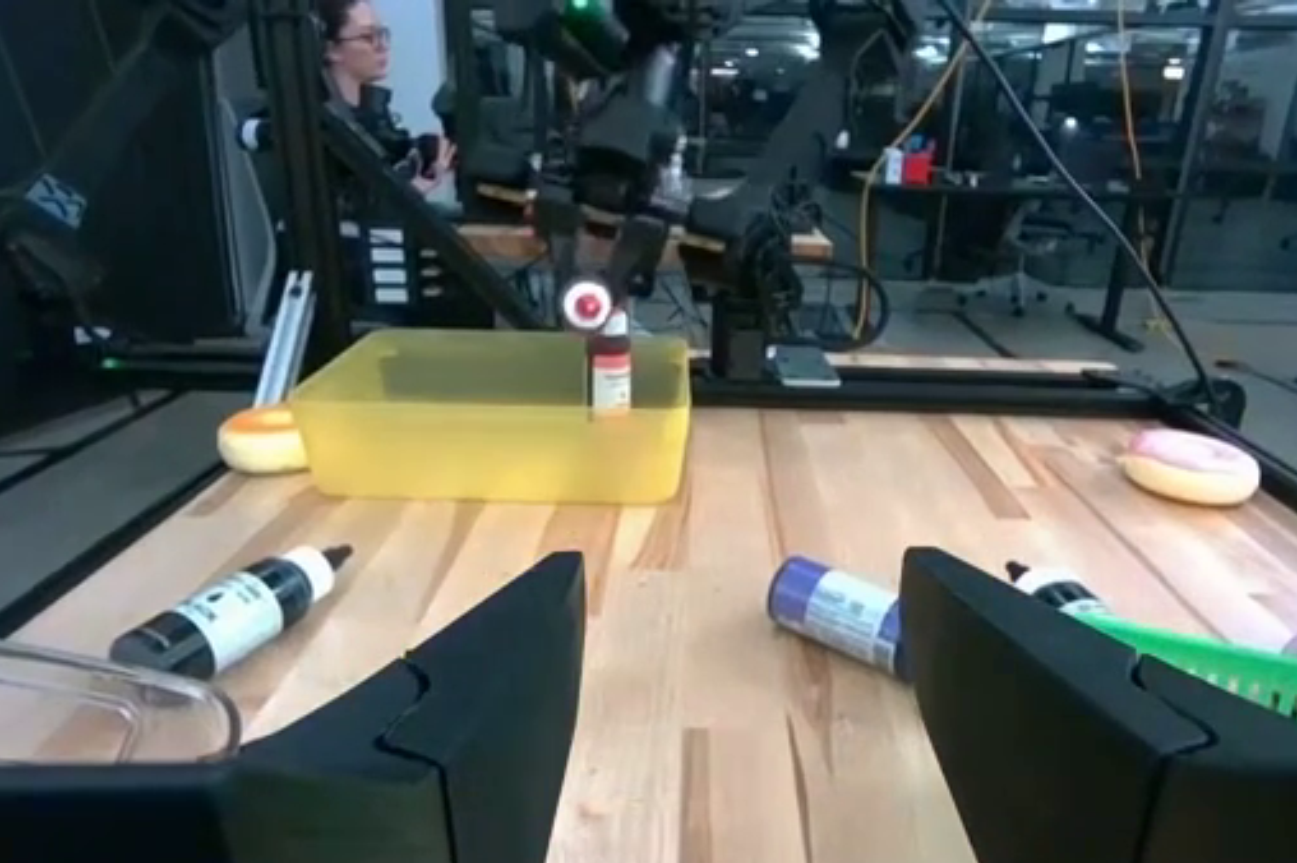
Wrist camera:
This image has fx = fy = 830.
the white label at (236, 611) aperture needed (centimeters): 3.4
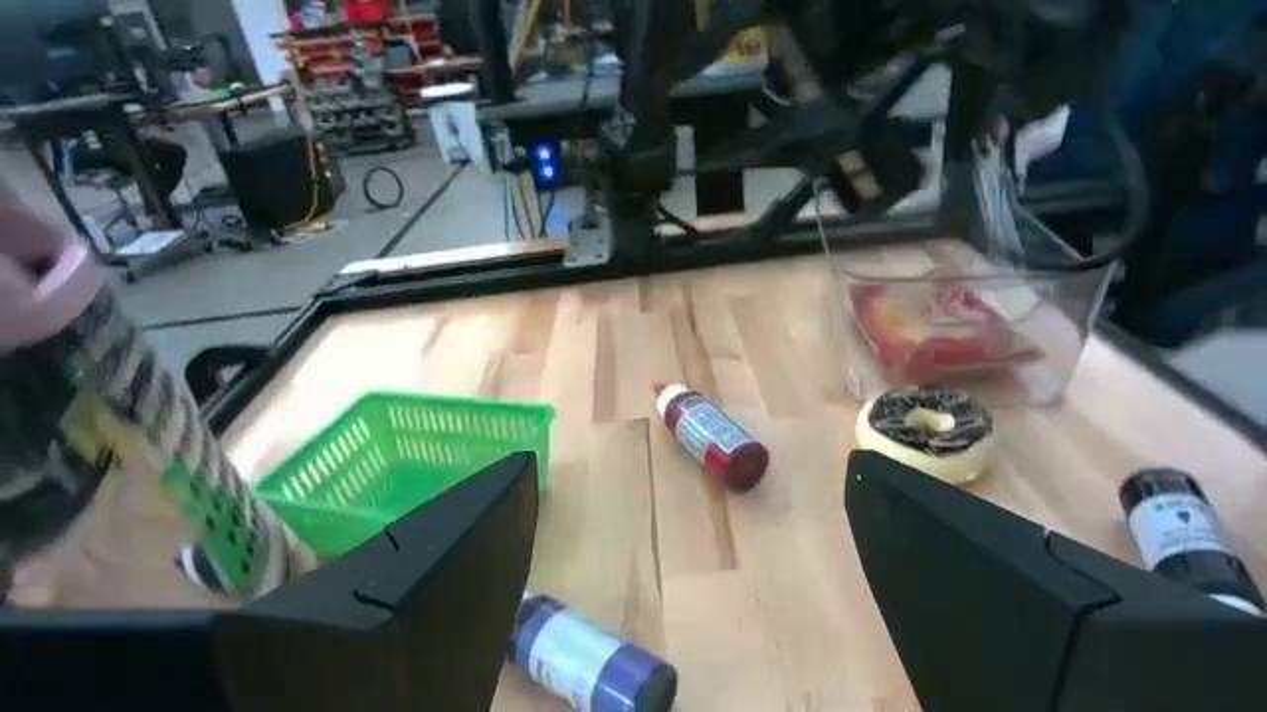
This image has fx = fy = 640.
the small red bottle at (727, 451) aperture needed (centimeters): 3.3
